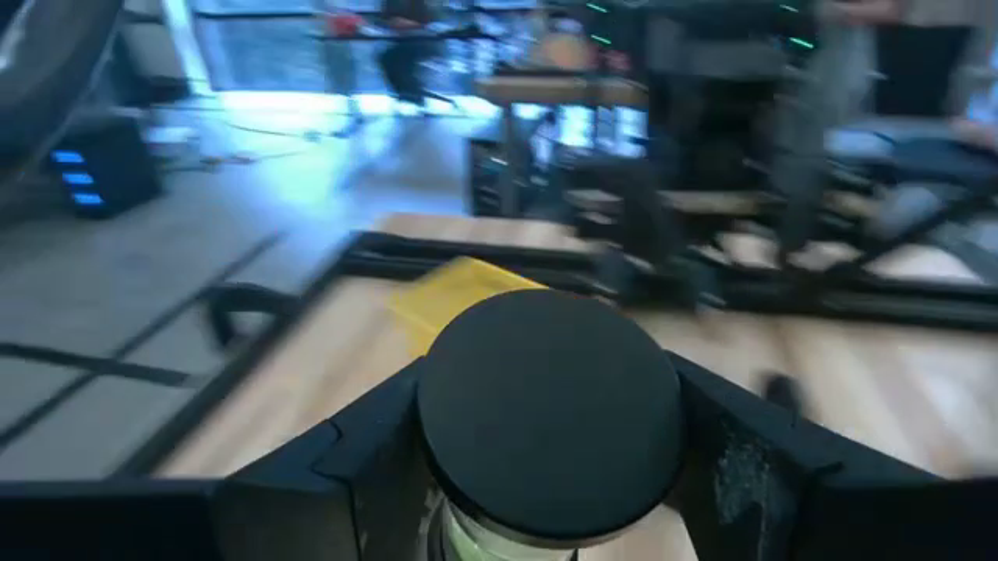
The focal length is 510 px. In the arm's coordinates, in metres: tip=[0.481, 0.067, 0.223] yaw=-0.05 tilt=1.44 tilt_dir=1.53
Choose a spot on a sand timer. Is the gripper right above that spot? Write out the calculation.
Sand timer: at (549, 421)
Where the gripper would land: (549, 373)
Offset right in the image: about -0.002 m
Offset up in the image: about -0.026 m
Image right, in the arm's axes = (cos(yaw), sin(yaw)) = (cos(-0.05), sin(-0.05)) = (0.999, -0.050)
Image up, in the arm's axes = (-sin(yaw), cos(yaw)) = (0.050, 0.999)
Move = offset right * image right + offset up * image up = -0.002 * (0.999, -0.050) + (-0.026) * (0.050, 0.999) = (-0.003, -0.026) m
Goal = tip + move = (0.481, 0.067) + (-0.003, -0.026) = (0.478, 0.041) m
Distance to move = sqrt((-0.003)^2 + (-0.026)^2) = 0.026 m
Lined up (within 0.02 m)? 0.026 >= 0.02, so no
